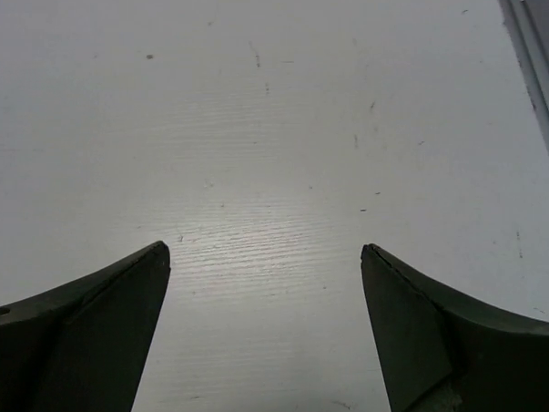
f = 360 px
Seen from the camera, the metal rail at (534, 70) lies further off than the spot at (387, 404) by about 4.7 inches.
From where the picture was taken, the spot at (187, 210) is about 12.6 inches away.
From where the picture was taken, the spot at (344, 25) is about 15.1 inches away.
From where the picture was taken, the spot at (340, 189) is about 12.9 inches away.
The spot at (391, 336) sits 4.3 inches from the camera.
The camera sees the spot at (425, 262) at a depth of 12.1 inches.
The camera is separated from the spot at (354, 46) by 14.7 inches.
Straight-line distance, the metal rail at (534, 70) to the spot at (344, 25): 8.7 inches.
